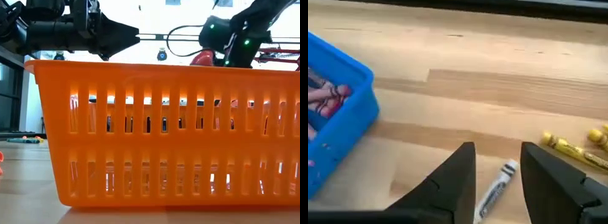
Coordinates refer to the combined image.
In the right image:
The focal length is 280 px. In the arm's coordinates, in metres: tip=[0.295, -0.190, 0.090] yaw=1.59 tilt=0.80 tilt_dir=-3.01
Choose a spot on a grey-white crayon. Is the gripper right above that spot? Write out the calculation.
Grey-white crayon: pixel (495, 191)
Spot straight below the gripper: (507, 189)
Error right in the image ≈ -0.008 m
Error up in the image ≈ -0.002 m
Image right, in the arm's axes = (cos(yaw), sin(yaw)) = (cos(1.59), sin(1.59)) = (-0.019, 1.000)
Image up, in the arm's axes = (-sin(yaw), cos(yaw)) = (-1.000, -0.019)
Move = error right × image right + error up × image up = -0.008 × (-0.019, 1.000) + (-0.002) × (-1.000, -0.019) = (0.002, -0.008) m
New position = tip + move = (0.295, -0.190) + (0.002, -0.008) = (0.297, -0.198) m
Distance to move = √(0.002² + (-0.008)²) = 0.008 m
Lined up (within 0.02 m)? 0.008 < 0.02, so yes
